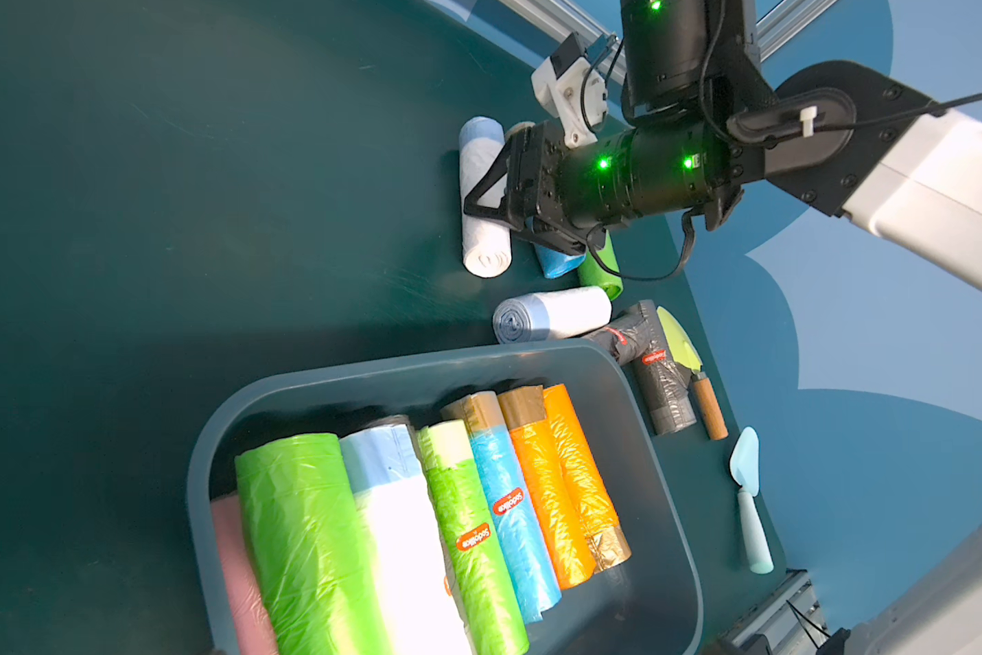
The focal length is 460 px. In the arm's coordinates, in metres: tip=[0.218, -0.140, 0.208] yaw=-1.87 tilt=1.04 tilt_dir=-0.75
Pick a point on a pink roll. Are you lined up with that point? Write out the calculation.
Pink roll: pixel (248, 610)
Where the gripper would land if lowered straight down: (275, 636)
Offset right in the picture: about -0.007 m
Offset up in the picture: about 0.009 m
Picture right, in the arm's axes = (cos(yaw), sin(yaw)) = (cos(-1.87), sin(-1.87)) = (-0.295, -0.956)
Picture up, in the arm's axes = (-sin(yaw), cos(yaw)) = (0.956, -0.295)
Move = offset right * picture right + offset up * picture up = -0.007 * (-0.295, -0.956) + 0.009 * (0.956, -0.295) = (0.011, 0.004) m
Target = tip + move = (0.218, -0.140) + (0.011, 0.004) = (0.229, -0.136) m
Distance to move = sqrt(0.011^2 + 0.004^2) = 0.012 m
Lined up (within 0.02 m)? 0.012 < 0.02, so yes
